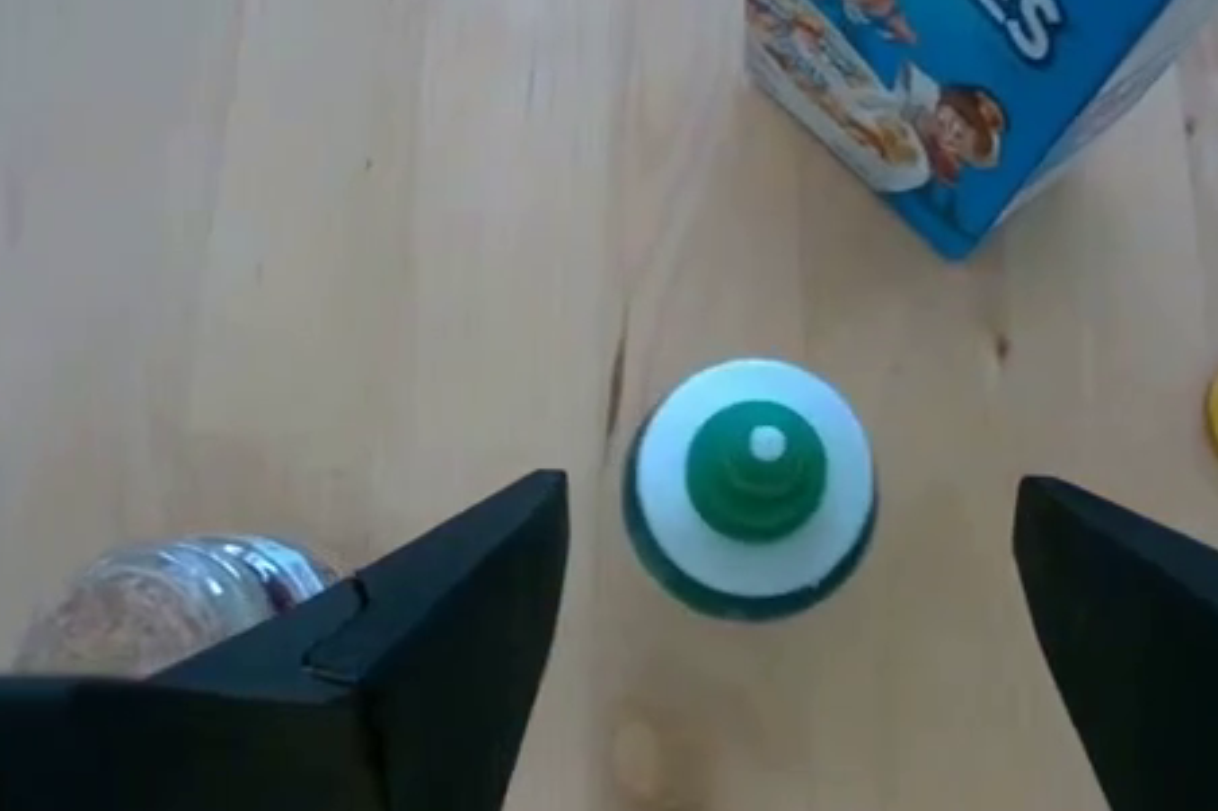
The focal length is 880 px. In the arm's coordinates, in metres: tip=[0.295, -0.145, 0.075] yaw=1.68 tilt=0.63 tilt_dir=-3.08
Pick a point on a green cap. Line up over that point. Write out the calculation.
Green cap: at (750, 486)
Where the gripper would land: (789, 511)
Gap right in the picture: about -0.007 m
Gap up in the picture: about 0.001 m
Picture right, in the arm's axes = (cos(yaw), sin(yaw)) = (cos(1.68), sin(1.68)) = (-0.109, 0.994)
Picture up, in the arm's axes = (-sin(yaw), cos(yaw)) = (-0.994, -0.109)
Move = gap right * picture right + gap up * picture up = -0.007 * (-0.109, 0.994) + 0.001 * (-0.994, -0.109) = (0.000, -0.007) m
New position = tip + move = (0.295, -0.145) + (0.000, -0.007) = (0.295, -0.152) m
Distance to move = sqrt(0.000^2 + (-0.007)^2) = 0.007 m
Lined up before the move (within 0.02 m)? 0.007 < 0.02, so yes
